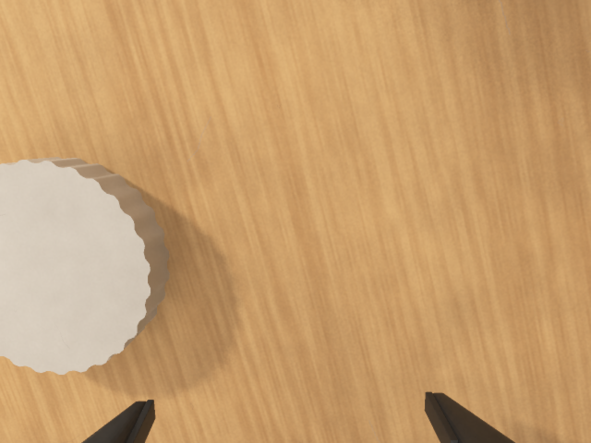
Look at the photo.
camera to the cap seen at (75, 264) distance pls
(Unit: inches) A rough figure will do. 5 in
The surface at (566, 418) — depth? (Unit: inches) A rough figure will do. 5 in
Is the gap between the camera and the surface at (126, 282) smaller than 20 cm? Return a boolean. True
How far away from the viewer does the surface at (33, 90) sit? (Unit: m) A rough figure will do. 0.12 m
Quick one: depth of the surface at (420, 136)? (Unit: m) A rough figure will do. 0.12 m
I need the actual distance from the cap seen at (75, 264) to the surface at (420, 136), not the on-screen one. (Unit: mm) 95 mm
